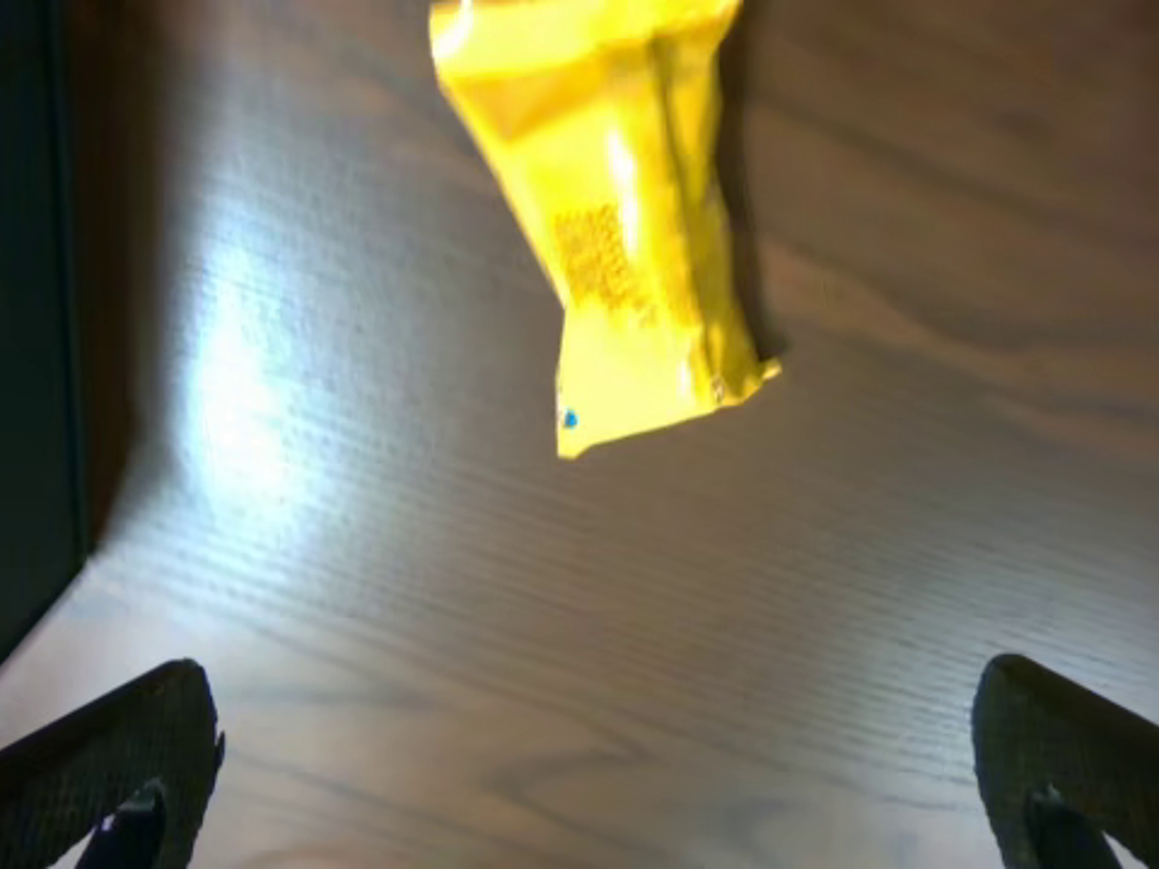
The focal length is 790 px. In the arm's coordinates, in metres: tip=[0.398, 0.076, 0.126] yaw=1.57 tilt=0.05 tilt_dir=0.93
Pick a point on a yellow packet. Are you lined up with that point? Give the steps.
Yellow packet: at (575, 76)
Spot straight below the gripper: (565, 371)
Gap right in the picture ≈ 0.003 m
Gap up in the picture ≈ 0.068 m
Picture right, in the arm's axes = (cos(yaw), sin(yaw)) = (cos(1.57), sin(1.57)) = (0.001, 1.000)
Picture up, in the arm's axes = (-sin(yaw), cos(yaw)) = (-1.000, 0.001)
Move = gap right · picture right + gap up · picture up = 0.003 · (0.001, 1.000) + 0.068 · (-1.000, 0.001) = (-0.068, 0.003) m
New position = tip + move = (0.398, 0.076) + (-0.068, 0.003) = (0.330, 0.079) m
Length of the move = √((-0.068)² + 0.003²) = 0.068 m
Lined up (within 0.02 m)? 0.068 ≥ 0.02, so no
